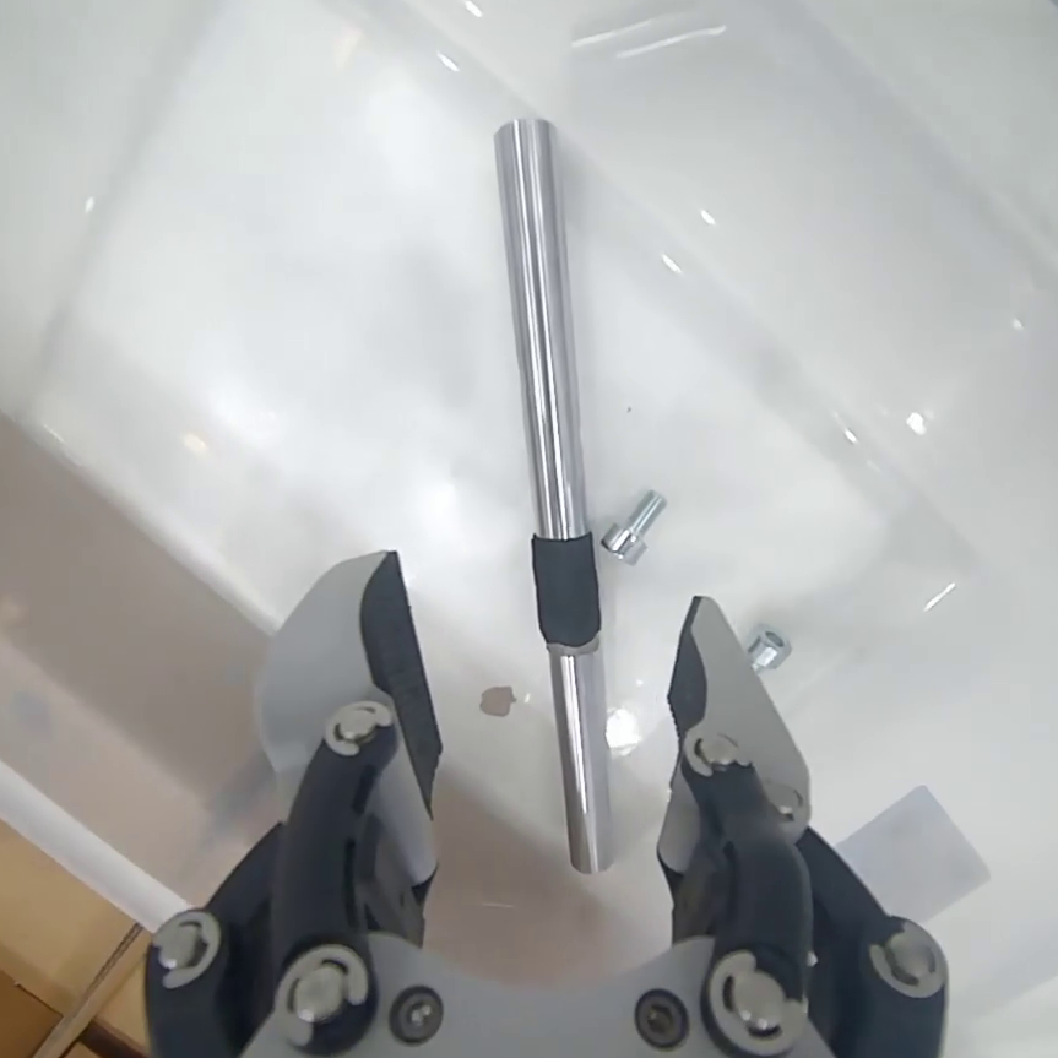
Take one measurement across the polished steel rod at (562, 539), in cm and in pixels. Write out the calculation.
Actual size ≈ 23.0 cm
Edges: (523, 118), (593, 872)
Size in the image = sqrt((593 - 523)^2 + (872 - 118)^2) = 757 px
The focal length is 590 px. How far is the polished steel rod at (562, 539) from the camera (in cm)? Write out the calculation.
Depth = focal length * actual size / size in the image = 590 * 23.0 / 757 = 17.9 cm
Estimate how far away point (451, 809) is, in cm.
21.4
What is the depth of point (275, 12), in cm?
14.0
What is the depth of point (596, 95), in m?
0.139
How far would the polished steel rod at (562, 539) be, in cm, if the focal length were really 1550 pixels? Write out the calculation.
Depth = focal length * actual size / size in the image = 1550 * 23.0 / 757 = 47.1 cm
